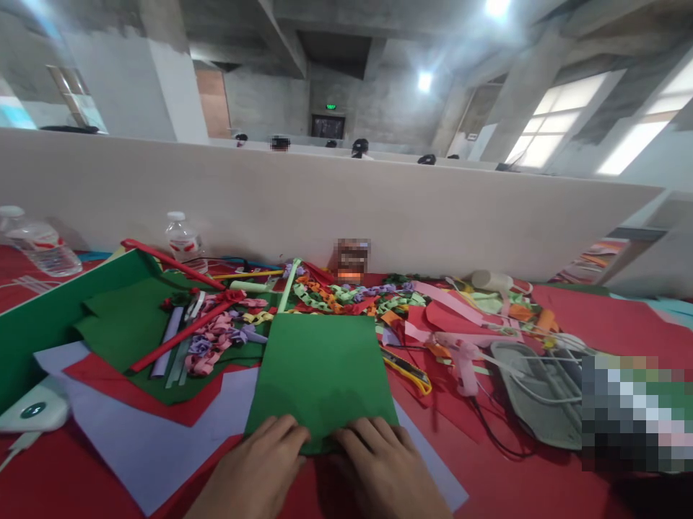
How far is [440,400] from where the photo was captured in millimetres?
376

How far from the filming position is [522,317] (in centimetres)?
57.4

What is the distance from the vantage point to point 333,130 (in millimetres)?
5535

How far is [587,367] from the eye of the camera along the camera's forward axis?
1.995 ft

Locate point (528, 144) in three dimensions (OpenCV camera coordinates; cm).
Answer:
(329.6, -276.7, 425.6)

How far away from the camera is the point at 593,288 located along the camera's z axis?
74.5cm

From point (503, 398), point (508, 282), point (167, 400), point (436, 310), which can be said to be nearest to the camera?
point (167, 400)

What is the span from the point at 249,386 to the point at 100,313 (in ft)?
1.038

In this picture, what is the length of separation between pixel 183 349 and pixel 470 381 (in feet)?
1.634

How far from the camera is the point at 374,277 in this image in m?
0.682

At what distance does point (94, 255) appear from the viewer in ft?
2.049

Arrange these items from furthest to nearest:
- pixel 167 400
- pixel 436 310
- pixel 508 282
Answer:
pixel 508 282 → pixel 436 310 → pixel 167 400

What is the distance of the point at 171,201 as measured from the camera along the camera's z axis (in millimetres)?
642

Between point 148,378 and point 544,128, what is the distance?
625.9cm

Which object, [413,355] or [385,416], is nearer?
[385,416]

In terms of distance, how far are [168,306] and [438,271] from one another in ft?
2.316

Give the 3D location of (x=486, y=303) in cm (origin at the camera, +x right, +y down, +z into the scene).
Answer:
(37.5, 15.6, 63.3)

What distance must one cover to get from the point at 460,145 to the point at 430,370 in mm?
6395

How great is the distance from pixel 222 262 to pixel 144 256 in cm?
20.2

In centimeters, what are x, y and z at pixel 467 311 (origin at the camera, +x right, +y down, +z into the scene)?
(30.1, 17.1, 58.5)

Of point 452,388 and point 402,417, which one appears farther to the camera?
point 452,388

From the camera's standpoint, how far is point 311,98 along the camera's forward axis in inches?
181.08

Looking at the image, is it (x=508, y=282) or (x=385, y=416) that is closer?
(x=385, y=416)
